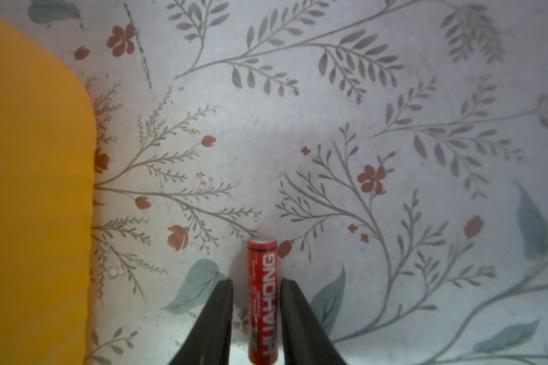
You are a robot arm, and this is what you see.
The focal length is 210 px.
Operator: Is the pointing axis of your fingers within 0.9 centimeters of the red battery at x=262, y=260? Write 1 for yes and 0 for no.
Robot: 0
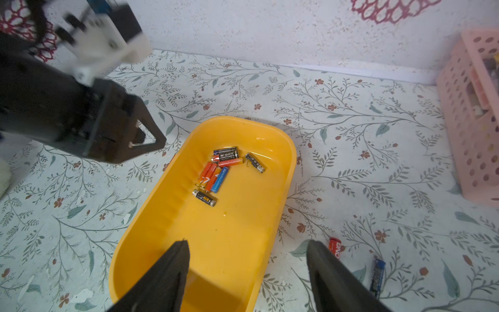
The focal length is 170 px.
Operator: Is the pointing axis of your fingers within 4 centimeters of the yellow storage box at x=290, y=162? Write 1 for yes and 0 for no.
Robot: 0
